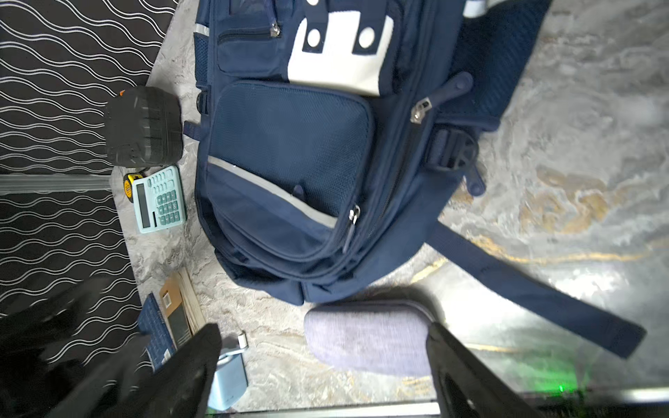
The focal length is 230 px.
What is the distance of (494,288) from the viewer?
0.205 metres

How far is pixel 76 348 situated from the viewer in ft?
2.039

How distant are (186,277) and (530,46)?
2.046 feet

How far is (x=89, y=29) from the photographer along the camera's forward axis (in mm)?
473

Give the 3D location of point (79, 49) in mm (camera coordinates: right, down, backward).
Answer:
(-520, -308, -493)

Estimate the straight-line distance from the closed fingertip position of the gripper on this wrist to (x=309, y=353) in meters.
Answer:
0.283

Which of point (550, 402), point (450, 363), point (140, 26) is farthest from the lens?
point (140, 26)

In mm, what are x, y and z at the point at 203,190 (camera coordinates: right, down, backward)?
(-182, -21, -348)

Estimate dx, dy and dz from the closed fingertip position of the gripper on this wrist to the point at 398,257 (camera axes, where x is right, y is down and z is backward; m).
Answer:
(0.066, -0.006, -0.119)

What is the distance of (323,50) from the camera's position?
0.707ft

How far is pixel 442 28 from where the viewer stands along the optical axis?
6.80 inches

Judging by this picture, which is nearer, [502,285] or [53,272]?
[502,285]

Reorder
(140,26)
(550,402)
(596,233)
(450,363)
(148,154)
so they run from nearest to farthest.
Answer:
(450,363) → (596,233) → (550,402) → (148,154) → (140,26)

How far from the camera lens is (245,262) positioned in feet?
0.914

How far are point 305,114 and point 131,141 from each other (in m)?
0.449

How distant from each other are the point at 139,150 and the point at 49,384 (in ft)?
1.284

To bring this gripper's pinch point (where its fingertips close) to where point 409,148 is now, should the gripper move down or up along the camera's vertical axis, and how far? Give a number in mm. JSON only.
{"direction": "up", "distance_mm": 93}

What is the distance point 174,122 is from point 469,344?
1.920 feet

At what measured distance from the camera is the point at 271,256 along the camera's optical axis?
9.62 inches

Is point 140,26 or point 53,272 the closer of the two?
point 140,26

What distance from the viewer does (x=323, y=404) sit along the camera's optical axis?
32.6 cm

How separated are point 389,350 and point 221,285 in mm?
336

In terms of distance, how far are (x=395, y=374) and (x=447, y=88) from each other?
0.803 ft

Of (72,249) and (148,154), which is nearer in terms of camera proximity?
(148,154)

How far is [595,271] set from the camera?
0.558ft

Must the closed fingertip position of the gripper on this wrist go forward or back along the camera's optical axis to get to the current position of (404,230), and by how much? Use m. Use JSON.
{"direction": "forward", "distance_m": 0.109}

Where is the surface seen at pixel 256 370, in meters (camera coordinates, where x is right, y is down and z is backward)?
(-0.120, 0.267, -0.405)
